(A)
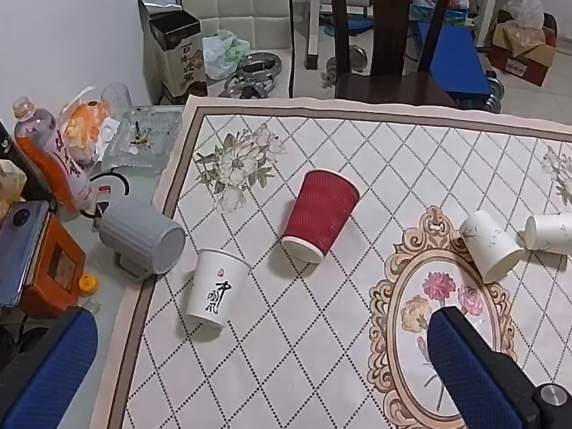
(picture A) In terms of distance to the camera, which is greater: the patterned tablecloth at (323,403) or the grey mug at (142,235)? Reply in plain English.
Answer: The grey mug is more distant.
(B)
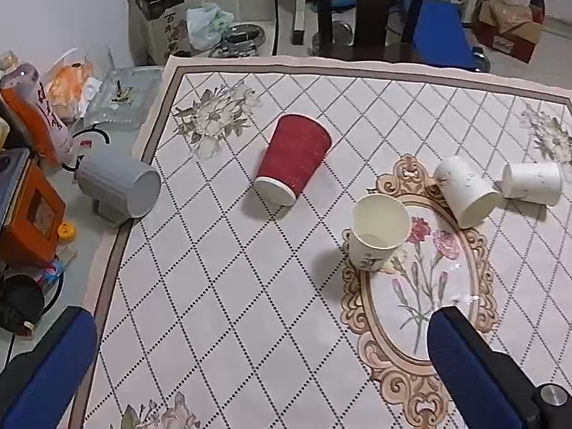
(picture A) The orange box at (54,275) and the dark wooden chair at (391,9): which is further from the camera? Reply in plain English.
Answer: The dark wooden chair is more distant.
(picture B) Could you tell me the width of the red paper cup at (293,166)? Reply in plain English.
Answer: My estimate is 71 millimeters.
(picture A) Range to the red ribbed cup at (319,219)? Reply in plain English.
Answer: 511 millimeters, roughly.
